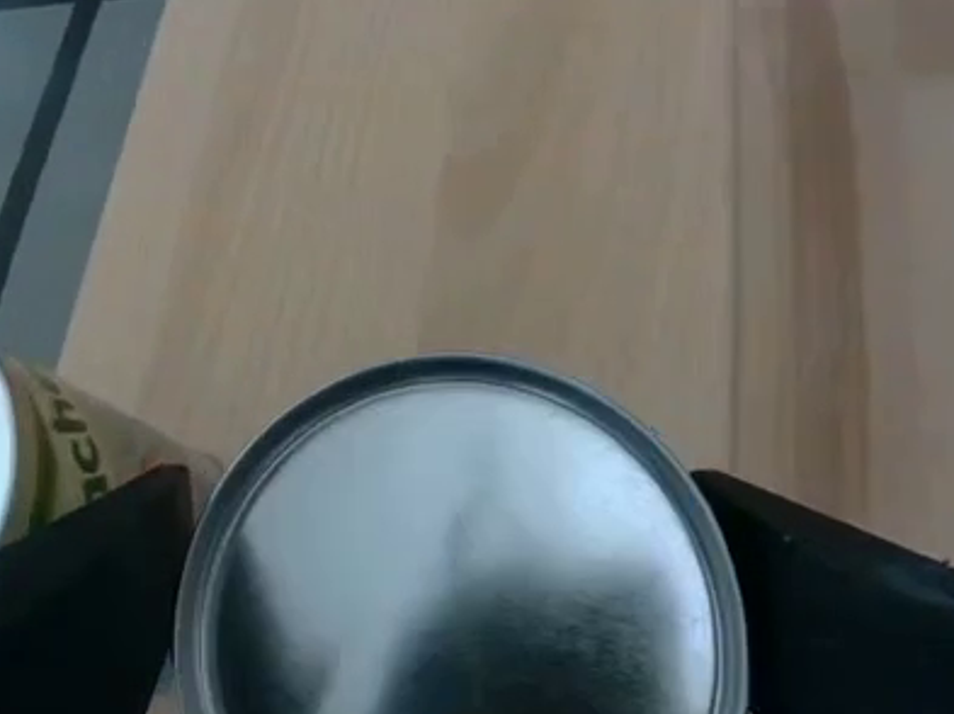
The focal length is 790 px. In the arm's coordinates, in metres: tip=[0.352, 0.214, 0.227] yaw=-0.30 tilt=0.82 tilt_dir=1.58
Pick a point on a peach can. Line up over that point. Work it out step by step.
Peach can: at (457, 584)
Where the gripper would land: (456, 512)
Error right in the picture ≈ 0.001 m
Error up in the picture ≈ -0.011 m
Picture right, in the arm's axes = (cos(yaw), sin(yaw)) = (cos(-0.30), sin(-0.30)) = (0.955, -0.296)
Picture up, in the arm's axes = (-sin(yaw), cos(yaw)) = (0.296, 0.955)
Move = error right × picture right + error up × picture up = 0.001 × (0.955, -0.296) + (-0.011) × (0.296, 0.955) = (-0.002, -0.011) m
Target = tip + move = (0.352, 0.214) + (-0.002, -0.011) = (0.350, 0.203) m
Distance to move = √((-0.002)² + (-0.011)²) = 0.011 m
Lined up before the move (within 0.02 m)? 0.011 < 0.02, so yes
